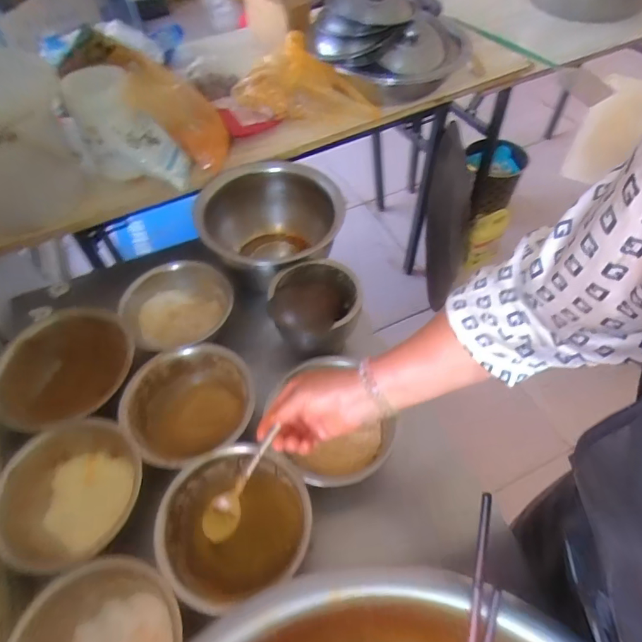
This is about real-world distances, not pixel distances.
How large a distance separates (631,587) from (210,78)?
3.851 ft

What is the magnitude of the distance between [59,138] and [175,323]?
0.43m

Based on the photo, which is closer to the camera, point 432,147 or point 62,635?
point 62,635

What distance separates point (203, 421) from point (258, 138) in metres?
0.60

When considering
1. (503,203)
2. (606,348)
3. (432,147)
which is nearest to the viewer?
(606,348)

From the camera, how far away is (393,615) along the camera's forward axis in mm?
479

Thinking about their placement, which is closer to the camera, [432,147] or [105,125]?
[105,125]

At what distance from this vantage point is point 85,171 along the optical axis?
34.22 inches

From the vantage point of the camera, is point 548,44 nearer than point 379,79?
No

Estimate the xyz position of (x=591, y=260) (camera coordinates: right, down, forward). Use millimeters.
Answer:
(167, -38, 281)

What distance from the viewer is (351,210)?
6.928 ft

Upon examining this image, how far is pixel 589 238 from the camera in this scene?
0.28 m

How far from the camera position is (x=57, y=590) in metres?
0.52

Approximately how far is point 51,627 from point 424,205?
1.40 m

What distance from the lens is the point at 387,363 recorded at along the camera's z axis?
480 mm

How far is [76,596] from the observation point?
529mm

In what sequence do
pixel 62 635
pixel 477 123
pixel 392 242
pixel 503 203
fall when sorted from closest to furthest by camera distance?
1. pixel 62 635
2. pixel 477 123
3. pixel 503 203
4. pixel 392 242

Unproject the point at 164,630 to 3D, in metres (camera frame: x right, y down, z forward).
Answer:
(-0.183, 0.363, 0.532)

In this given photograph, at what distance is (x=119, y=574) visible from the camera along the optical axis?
0.55 meters

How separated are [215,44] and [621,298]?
4.378 ft

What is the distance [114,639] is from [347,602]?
0.32 metres

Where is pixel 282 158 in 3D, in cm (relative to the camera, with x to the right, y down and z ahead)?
(-8.2, -34.3, 96.3)

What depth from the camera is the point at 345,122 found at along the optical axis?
0.96 metres
